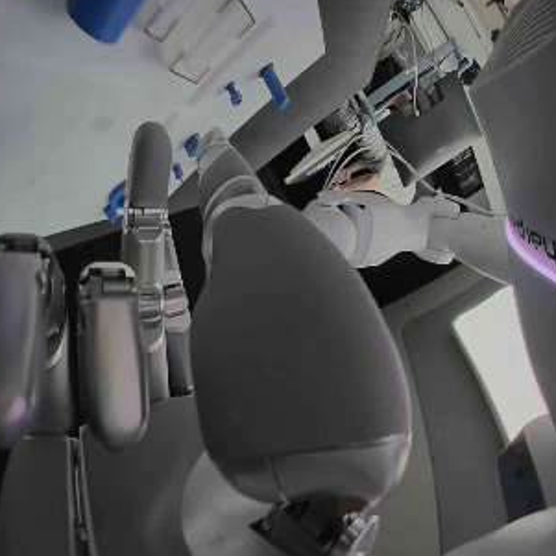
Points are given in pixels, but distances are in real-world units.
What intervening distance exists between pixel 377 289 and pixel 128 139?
353.2 cm

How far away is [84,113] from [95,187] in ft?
0.396

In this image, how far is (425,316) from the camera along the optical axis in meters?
2.802

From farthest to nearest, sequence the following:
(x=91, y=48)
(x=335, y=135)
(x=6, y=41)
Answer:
(x=335, y=135) → (x=91, y=48) → (x=6, y=41)

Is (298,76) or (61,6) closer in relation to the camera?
(61,6)

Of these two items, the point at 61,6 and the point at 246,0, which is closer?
the point at 61,6

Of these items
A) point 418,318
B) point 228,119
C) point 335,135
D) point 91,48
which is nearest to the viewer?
point 91,48

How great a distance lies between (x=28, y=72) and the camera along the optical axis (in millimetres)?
71

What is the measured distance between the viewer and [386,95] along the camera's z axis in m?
1.180

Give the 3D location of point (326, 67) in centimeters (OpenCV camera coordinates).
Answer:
(10.1, -28.5, 37.6)

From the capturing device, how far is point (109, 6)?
6.2 cm

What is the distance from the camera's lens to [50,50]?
7.3 cm

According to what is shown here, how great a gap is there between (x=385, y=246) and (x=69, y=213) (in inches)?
20.49

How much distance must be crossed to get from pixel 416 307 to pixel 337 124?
224.7cm

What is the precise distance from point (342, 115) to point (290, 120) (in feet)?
4.024

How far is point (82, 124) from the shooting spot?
0.139 m

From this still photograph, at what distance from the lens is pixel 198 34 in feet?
0.433

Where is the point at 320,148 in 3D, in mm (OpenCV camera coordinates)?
(312, -684, 1609)

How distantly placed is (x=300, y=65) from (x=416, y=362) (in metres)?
2.682

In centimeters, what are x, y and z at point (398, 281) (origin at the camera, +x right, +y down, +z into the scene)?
(165.7, 6.4, 332.0)

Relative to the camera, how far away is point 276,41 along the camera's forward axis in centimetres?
21.8

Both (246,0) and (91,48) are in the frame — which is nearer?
(91,48)

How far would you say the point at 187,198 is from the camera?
566 millimetres
